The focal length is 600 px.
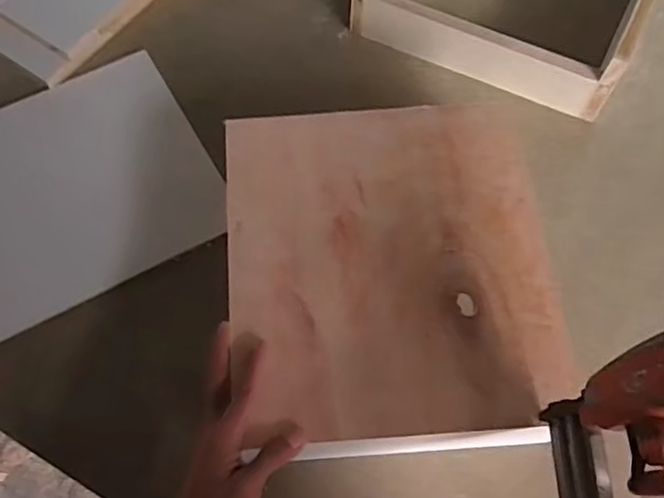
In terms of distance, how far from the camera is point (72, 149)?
2.426 ft

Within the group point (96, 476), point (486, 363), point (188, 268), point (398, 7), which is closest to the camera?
point (486, 363)

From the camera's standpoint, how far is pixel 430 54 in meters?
0.78

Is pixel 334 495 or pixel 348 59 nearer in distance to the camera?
pixel 334 495

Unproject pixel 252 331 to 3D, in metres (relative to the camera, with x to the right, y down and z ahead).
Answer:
(-0.072, 0.076, 0.529)

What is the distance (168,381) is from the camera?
61.9 cm

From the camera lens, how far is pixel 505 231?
58.7cm

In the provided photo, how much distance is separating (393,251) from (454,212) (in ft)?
0.25

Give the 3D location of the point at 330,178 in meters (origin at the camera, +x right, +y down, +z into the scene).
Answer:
(-0.002, -0.067, 0.608)

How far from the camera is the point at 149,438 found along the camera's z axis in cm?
59.7

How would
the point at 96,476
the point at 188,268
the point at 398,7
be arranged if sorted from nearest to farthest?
1. the point at 96,476
2. the point at 188,268
3. the point at 398,7

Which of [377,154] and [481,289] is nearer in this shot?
[481,289]

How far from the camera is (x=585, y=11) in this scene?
87.2 cm

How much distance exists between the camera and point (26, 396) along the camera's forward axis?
600 millimetres

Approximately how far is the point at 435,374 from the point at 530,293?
0.12 meters

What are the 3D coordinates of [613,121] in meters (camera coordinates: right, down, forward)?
(0.355, -0.156, 0.790)

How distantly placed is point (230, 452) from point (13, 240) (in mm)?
398

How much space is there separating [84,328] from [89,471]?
15.1 cm

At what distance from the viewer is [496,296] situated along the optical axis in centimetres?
55.4

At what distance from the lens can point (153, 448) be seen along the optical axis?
59.1cm

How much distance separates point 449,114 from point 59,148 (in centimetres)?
46.4

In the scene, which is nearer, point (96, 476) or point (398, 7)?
point (96, 476)

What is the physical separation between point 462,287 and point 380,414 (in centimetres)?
14.5
